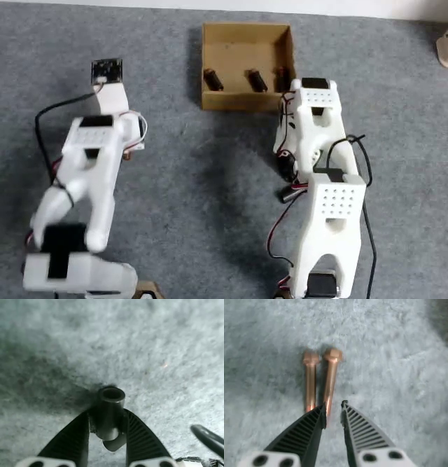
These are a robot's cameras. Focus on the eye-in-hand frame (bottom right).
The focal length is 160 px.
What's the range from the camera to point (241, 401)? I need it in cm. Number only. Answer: 15.3
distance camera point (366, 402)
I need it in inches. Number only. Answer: 6.1
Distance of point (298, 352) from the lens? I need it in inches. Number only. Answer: 6.1
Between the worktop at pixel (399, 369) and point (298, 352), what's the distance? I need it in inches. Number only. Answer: 3.9
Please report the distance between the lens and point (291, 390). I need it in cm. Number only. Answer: 15.4
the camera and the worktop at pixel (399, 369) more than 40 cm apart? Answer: No
